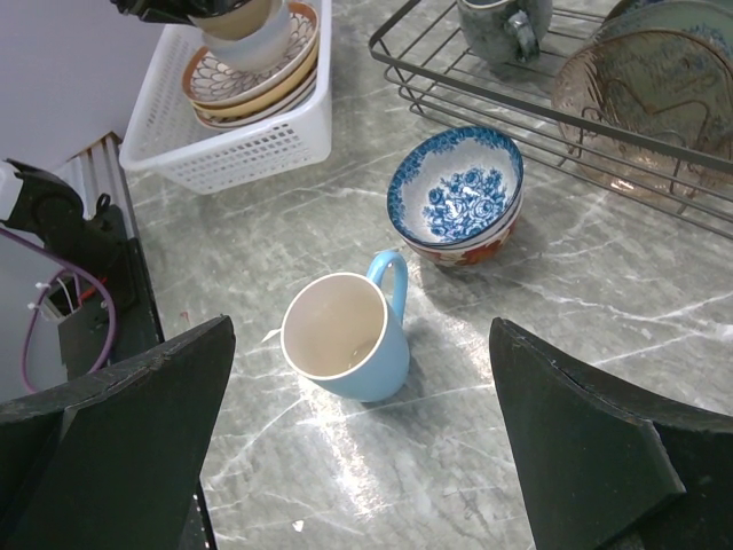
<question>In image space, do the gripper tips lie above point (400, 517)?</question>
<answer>Yes.</answer>
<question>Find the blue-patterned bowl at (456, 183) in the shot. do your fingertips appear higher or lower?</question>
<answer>In the shot, the fingertips appear lower than the blue-patterned bowl at (456, 183).</answer>
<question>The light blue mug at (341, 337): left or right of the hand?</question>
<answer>Looks like left.</answer>
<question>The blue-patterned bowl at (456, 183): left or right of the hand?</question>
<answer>Looks like right.</answer>
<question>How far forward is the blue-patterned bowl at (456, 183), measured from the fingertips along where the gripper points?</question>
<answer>25.7 centimeters in the pointing direction.</answer>
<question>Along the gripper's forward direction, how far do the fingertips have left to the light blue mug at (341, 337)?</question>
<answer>Approximately 12.4 centimeters.</answer>
